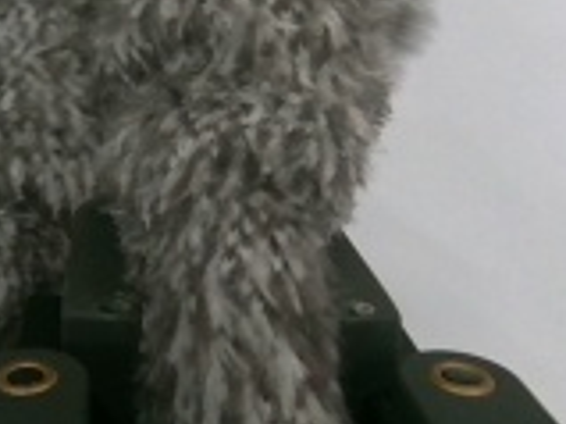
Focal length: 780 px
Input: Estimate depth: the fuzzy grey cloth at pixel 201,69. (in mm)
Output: Approximately 90 millimetres
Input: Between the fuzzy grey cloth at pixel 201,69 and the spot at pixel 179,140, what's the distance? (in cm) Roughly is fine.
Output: Approximately 1 centimetre
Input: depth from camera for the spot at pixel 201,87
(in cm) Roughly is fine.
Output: Approximately 9 centimetres
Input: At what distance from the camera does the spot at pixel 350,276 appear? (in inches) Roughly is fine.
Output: Approximately 4 inches
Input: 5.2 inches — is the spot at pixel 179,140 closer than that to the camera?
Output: Yes
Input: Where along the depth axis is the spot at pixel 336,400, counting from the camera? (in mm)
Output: Approximately 80 millimetres
